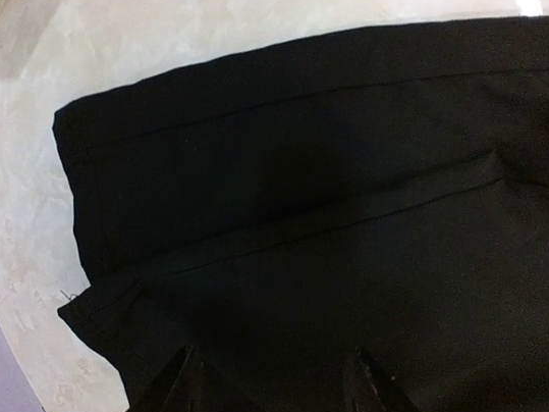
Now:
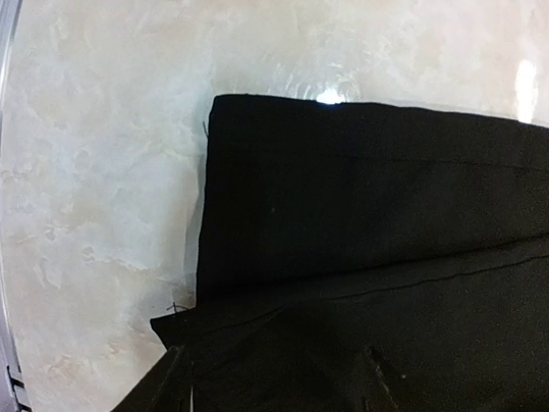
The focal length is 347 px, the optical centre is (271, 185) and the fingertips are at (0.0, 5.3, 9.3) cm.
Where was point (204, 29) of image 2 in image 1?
[38, 92]
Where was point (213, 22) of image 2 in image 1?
[41, 84]
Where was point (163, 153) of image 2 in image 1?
[47, 201]
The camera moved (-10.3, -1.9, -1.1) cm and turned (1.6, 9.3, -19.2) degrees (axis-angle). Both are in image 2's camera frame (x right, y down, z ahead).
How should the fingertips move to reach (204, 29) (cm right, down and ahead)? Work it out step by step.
Match in image 1: (38, 92)
Lens distortion: too large to triangulate
Depth ≈ 15.8 cm
Right of the camera ≈ -3.3 cm
Down from the camera ≈ -7.7 cm
From the fingertips = (right, down, depth) - fingertips = (-3.3, -7.7, 15.8) - (0.0, 5.3, 9.3) = (-3.3, -13.0, 6.5) cm
Between the fingers? no
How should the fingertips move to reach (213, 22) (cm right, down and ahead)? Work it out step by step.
Match in image 1: (41, 84)
Lens distortion: too large to triangulate
Depth ≈ 15.8 cm
Right of the camera ≈ -2.9 cm
Down from the camera ≈ -8.1 cm
From the fingertips = (right, down, depth) - fingertips = (-2.9, -8.1, 15.8) - (0.0, 5.3, 9.3) = (-2.9, -13.4, 6.5) cm
Between the fingers? no
